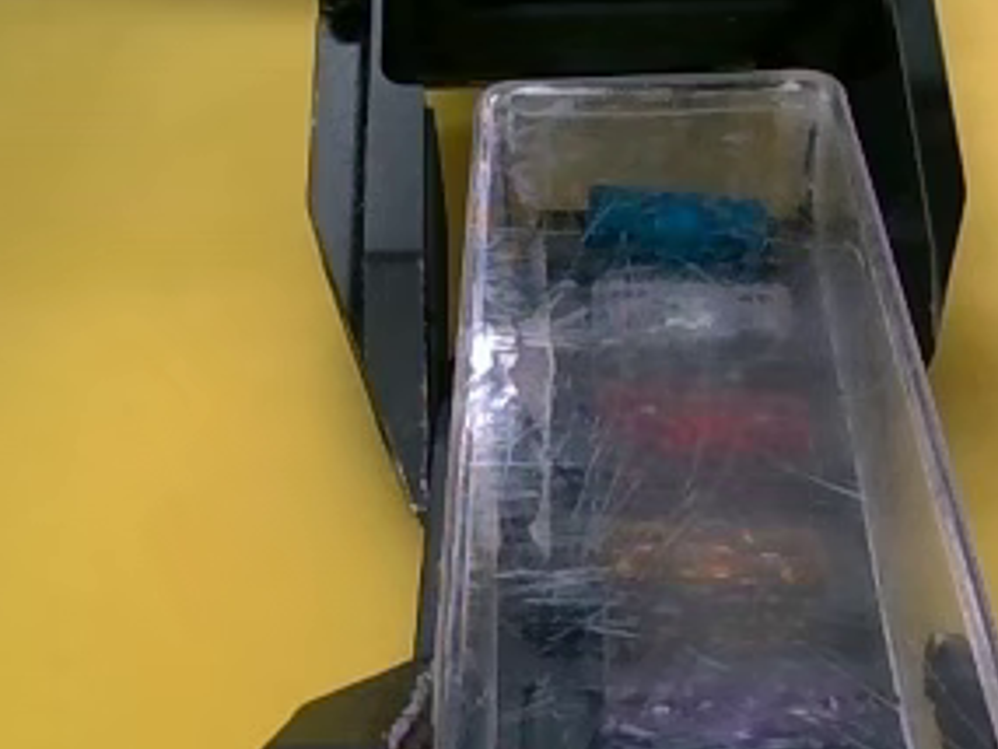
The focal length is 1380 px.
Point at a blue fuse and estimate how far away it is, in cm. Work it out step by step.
Pixel: (635, 225)
Edges: (586, 230), (768, 235)
Span in the image = sqrt((768 - 586)^2 + (235 - 230)^2) = 182 px
Physical span: about 1.8 cm
Distance = focal length * physical span / span in the image = 1380 * 1.8 / 182 = 13.6 cm
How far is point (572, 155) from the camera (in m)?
0.136
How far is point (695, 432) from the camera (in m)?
0.113
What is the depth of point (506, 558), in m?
0.102
